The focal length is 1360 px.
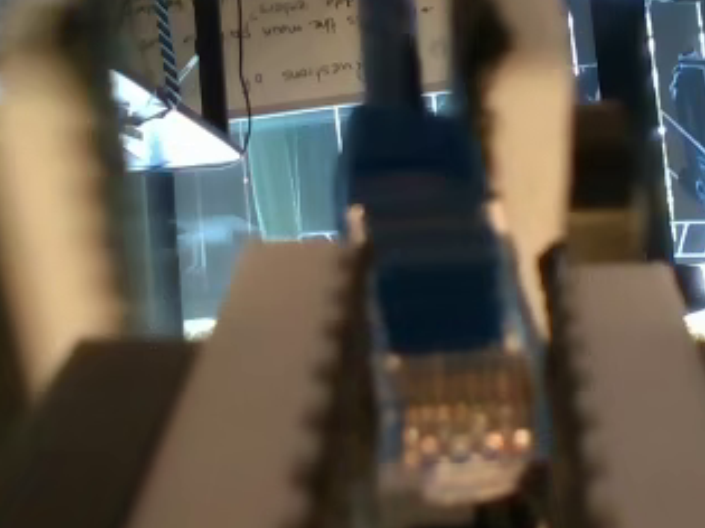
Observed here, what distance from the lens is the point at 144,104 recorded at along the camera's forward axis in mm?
1924

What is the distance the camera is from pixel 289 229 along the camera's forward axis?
3033 mm

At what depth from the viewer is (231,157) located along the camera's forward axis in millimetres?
2236

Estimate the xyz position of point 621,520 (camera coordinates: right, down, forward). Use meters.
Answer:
(0.015, 0.014, 0.074)

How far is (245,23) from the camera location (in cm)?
241.9

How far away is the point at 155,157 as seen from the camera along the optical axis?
2176mm

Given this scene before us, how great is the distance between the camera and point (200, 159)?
2207mm

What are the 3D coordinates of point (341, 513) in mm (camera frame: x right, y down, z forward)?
(-1, 15, 81)

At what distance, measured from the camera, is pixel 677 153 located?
9.556 feet

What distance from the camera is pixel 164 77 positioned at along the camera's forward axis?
200.3 centimetres

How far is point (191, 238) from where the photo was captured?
2727 mm

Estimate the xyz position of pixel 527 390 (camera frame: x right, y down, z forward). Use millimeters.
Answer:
(14, 10, 106)
